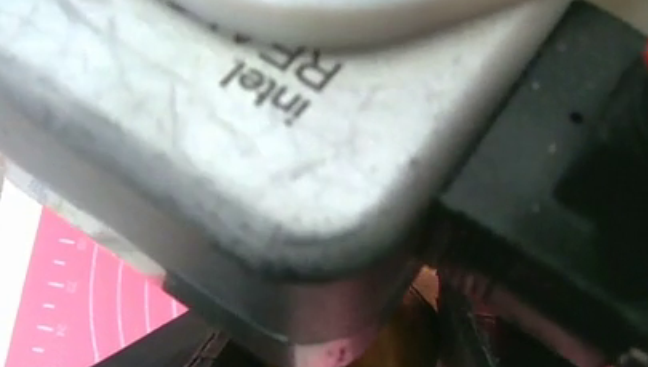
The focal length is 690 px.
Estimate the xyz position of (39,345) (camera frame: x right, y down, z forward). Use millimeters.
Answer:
(-124, 71, 314)

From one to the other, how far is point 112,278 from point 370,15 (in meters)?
0.29

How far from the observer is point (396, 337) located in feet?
0.36

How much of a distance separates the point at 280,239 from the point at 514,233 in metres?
0.01

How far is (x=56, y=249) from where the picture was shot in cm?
31.6

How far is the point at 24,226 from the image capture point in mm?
318

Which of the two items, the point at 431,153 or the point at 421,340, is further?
the point at 421,340

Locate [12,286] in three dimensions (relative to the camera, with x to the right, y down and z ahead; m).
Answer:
(-0.136, 0.045, 0.316)

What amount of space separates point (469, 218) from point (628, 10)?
0.02 m

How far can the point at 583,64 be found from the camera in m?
0.05

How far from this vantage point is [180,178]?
0.129ft

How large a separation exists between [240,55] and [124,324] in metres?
0.29

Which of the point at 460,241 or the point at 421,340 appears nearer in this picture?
the point at 460,241

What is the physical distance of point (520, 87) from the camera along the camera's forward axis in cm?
4.5

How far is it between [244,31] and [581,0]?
0.081 feet

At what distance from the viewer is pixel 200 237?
4.1 centimetres

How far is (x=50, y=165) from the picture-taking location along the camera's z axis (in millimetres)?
49

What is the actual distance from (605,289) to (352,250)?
0.050ft

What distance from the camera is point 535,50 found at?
47 millimetres

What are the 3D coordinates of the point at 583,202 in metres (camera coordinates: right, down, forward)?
(0.016, 0.001, 0.042)
